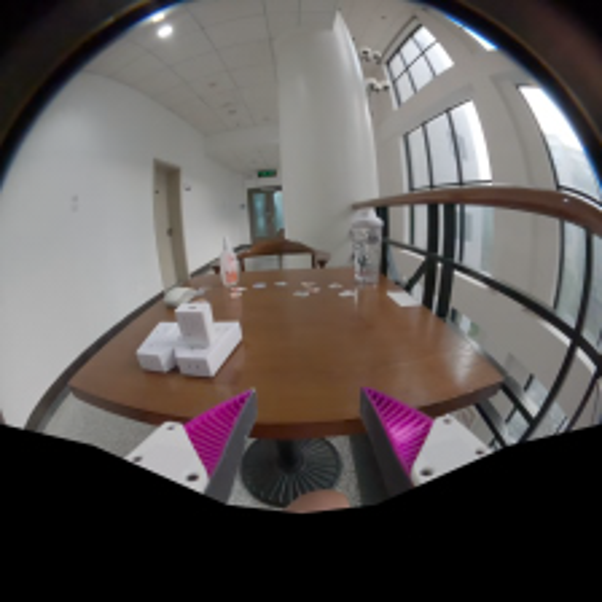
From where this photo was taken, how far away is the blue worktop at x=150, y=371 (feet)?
Not in view
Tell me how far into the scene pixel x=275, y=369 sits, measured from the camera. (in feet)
1.0
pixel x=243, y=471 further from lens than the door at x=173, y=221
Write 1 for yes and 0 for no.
0
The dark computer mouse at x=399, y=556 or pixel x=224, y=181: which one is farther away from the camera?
Dark computer mouse not found
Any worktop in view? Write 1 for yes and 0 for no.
1
